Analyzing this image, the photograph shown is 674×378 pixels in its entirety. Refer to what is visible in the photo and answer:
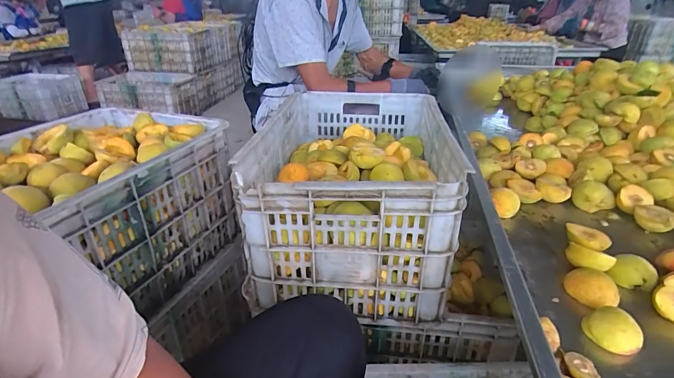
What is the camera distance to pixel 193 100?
8.482 feet

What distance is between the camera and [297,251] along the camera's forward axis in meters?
0.608

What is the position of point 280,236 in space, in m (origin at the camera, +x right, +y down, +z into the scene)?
(-0.088, 0.074, 0.588)

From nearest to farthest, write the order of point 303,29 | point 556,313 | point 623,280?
point 556,313
point 623,280
point 303,29

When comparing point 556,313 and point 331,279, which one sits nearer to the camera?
point 556,313

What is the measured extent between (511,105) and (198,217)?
131.5 centimetres

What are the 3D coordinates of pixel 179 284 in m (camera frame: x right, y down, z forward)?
(-0.308, 0.187, 0.732)

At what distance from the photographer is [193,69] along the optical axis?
2.627 meters

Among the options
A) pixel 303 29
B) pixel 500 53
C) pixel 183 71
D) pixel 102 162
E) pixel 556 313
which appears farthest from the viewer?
pixel 183 71

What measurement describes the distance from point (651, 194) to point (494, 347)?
0.432 meters

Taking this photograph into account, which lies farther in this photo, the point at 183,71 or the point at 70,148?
the point at 183,71

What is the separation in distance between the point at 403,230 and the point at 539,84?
1.202 metres

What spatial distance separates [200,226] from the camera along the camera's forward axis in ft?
2.500

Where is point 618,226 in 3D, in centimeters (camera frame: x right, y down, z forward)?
(53.6, 7.2, 71.5)

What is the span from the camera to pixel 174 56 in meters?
2.515

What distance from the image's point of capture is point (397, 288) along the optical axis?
61.2 cm

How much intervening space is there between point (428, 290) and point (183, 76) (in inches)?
94.17

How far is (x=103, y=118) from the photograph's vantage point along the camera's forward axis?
86.4 centimetres

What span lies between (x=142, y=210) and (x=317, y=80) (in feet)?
2.354

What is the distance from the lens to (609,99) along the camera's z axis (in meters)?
1.023

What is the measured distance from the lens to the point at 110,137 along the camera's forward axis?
725 millimetres

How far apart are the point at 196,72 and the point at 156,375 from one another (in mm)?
2650

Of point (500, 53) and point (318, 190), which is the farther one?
point (500, 53)
